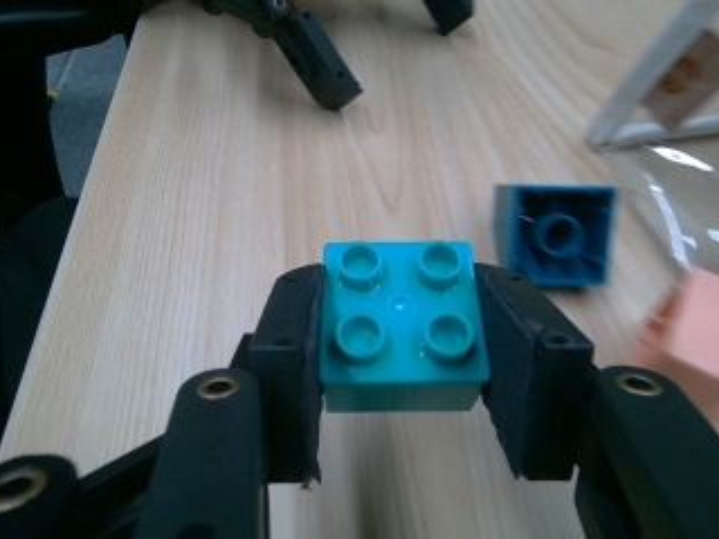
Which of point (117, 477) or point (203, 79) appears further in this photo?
point (203, 79)

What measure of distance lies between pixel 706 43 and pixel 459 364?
0.149 metres

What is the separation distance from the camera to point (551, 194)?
154 millimetres

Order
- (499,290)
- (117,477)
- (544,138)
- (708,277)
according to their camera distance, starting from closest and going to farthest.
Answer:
(117,477) → (499,290) → (708,277) → (544,138)

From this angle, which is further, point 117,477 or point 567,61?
point 567,61

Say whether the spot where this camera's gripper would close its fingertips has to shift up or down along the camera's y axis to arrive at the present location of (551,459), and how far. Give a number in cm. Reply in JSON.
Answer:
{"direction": "down", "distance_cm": 2.3}

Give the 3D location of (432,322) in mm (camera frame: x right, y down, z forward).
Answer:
(14, 10, 92)

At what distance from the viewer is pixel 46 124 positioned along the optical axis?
13.61 inches

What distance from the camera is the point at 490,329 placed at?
9.0cm

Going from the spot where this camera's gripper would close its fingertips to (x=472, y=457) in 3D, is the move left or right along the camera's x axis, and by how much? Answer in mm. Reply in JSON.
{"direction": "right", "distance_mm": 23}

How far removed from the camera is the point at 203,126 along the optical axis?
222mm

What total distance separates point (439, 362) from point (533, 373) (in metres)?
0.021

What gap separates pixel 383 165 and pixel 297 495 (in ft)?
0.431

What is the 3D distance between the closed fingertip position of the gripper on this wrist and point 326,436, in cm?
5.1

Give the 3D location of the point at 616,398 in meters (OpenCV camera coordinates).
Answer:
(0.034, 0.017, 0.065)

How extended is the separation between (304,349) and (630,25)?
29.5 cm

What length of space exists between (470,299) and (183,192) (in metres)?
0.141

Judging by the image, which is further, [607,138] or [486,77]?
[486,77]

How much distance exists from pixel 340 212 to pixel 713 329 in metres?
0.123

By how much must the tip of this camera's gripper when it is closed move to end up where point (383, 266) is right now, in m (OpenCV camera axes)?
(-0.003, -0.007, -0.009)

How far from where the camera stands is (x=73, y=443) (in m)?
0.138

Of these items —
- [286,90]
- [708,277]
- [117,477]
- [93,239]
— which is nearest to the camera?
[117,477]

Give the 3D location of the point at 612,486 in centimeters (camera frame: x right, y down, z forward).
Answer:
(3.5, 3.0, 6.6)

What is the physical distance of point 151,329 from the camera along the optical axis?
0.160 m

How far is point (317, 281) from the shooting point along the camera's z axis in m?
0.097

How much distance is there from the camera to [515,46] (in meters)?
0.261

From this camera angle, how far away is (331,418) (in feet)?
0.462
